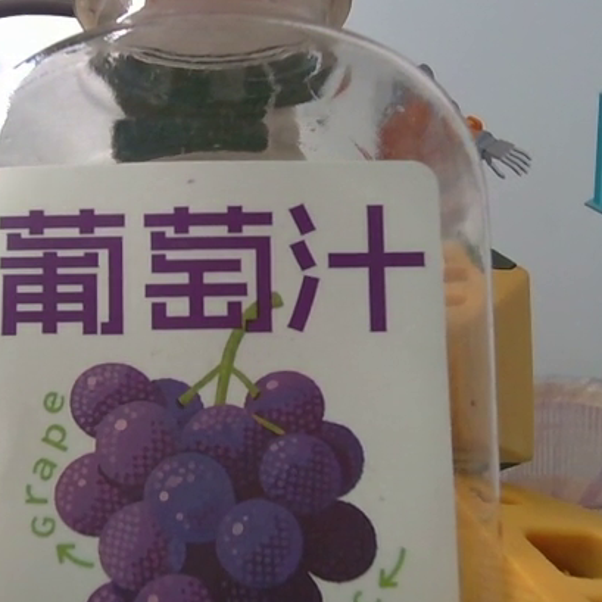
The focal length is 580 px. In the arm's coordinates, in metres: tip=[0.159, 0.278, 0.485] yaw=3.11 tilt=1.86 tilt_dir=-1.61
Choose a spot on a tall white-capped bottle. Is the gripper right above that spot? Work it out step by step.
Tall white-capped bottle: at (218, 377)
Where the gripper would land: (221, 498)
Gap right in the image ~ 0.000 m
Gap up in the image ~ -0.026 m (measured parallel to the ground, though from here the point appears above the landing spot)
Image right, in the arm's axes = (cos(yaw), sin(yaw)) = (cos(3.11), sin(3.11)) = (-1.000, 0.032)
Image up, in the arm's axes = (-sin(yaw), cos(yaw)) = (-0.032, -1.000)
Move = gap right * image right + gap up * image up = 0.000 * (-1.000, 0.032) + (-0.026) * (-0.032, -1.000) = (0.001, 0.026) m
Target = tip + move = (0.159, 0.278) + (0.001, 0.026) = (0.160, 0.304) m
Distance to move = sqrt(0.001**2 + 0.026**2) = 0.026 m
Lined up (within 0.02 m)? 0.026 >= 0.02, so no
